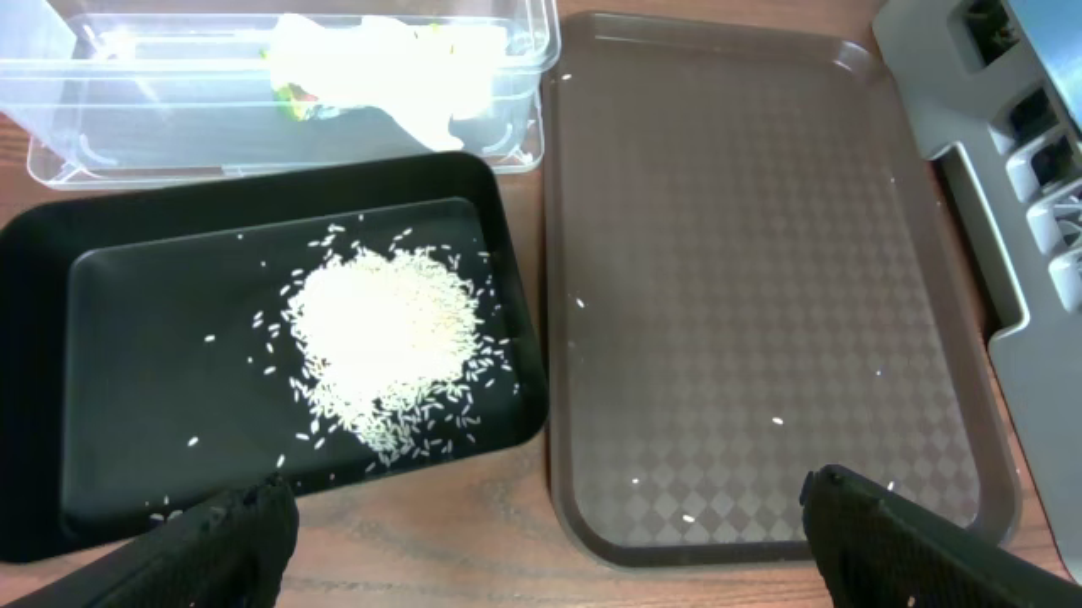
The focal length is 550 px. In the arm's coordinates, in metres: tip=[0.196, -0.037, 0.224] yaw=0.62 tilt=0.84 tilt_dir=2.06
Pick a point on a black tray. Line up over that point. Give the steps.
Black tray: pixel (144, 271)
Spot straight below the gripper: (479, 514)
Error right in the image ≈ -0.212 m
Error up in the image ≈ 0.135 m
Image right, in the arm's axes = (cos(yaw), sin(yaw)) = (cos(0.62), sin(0.62)) = (0.814, 0.581)
Image up, in the arm's axes = (-sin(yaw), cos(yaw)) = (-0.581, 0.814)
Move = error right · image right + error up · image up = -0.212 · (0.814, 0.581) + 0.135 · (-0.581, 0.814) = (-0.251, -0.013) m
Goal = tip + move = (0.196, -0.037) + (-0.251, -0.013) = (-0.055, -0.050) m
Length of the move = √((-0.251)² + (-0.013)²) = 0.251 m
Lined up before moving (within 0.02 m)? 0.251 ≥ 0.02, so no
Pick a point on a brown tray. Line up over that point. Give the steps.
Brown tray: pixel (765, 345)
Spot straight below the gripper: (479, 514)
Error right in the image ≈ 0.185 m
Error up in the image ≈ 0.109 m
Image right, in the arm's axes = (cos(yaw), sin(yaw)) = (cos(0.62), sin(0.62)) = (0.814, 0.581)
Image up, in the arm's axes = (-sin(yaw), cos(yaw)) = (-0.581, 0.814)
Move = error right · image right + error up · image up = 0.185 · (0.814, 0.581) + 0.109 · (-0.581, 0.814) = (0.087, 0.196) m
Goal = tip + move = (0.196, -0.037) + (0.087, 0.196) = (0.283, 0.159) m
Length of the move = √(0.087² + 0.196²) = 0.214 m
Lined up before moving (within 0.02 m)? 0.214 ≥ 0.02, so no
